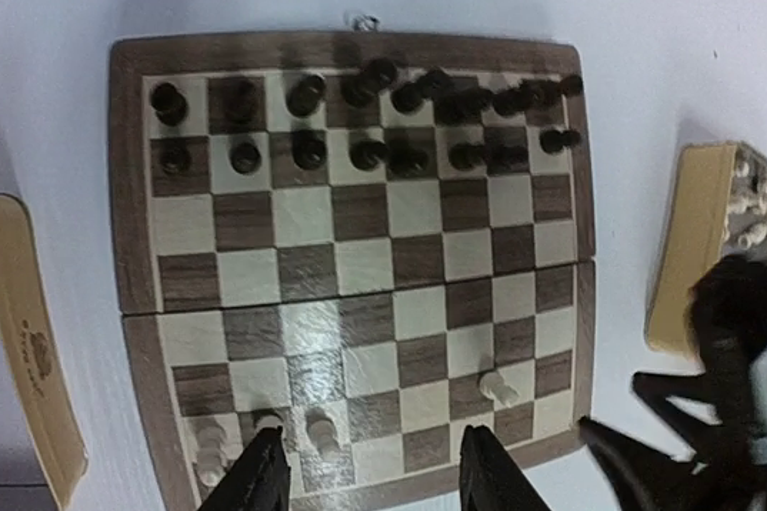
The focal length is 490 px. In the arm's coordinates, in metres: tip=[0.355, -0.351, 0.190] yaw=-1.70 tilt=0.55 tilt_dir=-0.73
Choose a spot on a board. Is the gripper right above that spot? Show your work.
Board: at (342, 293)
Where the gripper would land: (276, 304)
Offset right in the picture ≈ 0.035 m
Offset up in the picture ≈ 0.005 m
Picture right, in the arm's axes = (cos(yaw), sin(yaw)) = (cos(-1.70), sin(-1.70)) = (-0.129, -0.992)
Picture up, in the arm's axes = (-sin(yaw), cos(yaw)) = (0.992, -0.129)
Move = offset right * picture right + offset up * picture up = 0.035 * (-0.129, -0.992) + 0.005 * (0.992, -0.129) = (0.000, -0.035) m
New position = tip + move = (0.355, -0.351) + (0.000, -0.035) = (0.355, -0.386) m
Distance to move = sqrt(0.000^2 + (-0.035)^2) = 0.035 m
Lined up (within 0.02 m)? 0.035 >= 0.02, so no
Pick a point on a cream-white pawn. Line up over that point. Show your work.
Cream-white pawn: at (492, 386)
Where the gripper would land: (276, 304)
Offset right in the picture ≈ 0.128 m
Offset up in the picture ≈ -0.060 m
Picture right, in the arm's axes = (cos(yaw), sin(yaw)) = (cos(-1.70), sin(-1.70)) = (-0.129, -0.992)
Picture up, in the arm's axes = (-sin(yaw), cos(yaw)) = (0.992, -0.129)
Move = offset right * picture right + offset up * picture up = 0.128 * (-0.129, -0.992) + (-0.060) * (0.992, -0.129) = (-0.076, -0.119) m
New position = tip + move = (0.355, -0.351) + (-0.076, -0.119) = (0.279, -0.470) m
Distance to move = sqrt((-0.076)^2 + (-0.119)^2) = 0.141 m
Already lined up (within 0.02 m)? 0.141 >= 0.02, so no
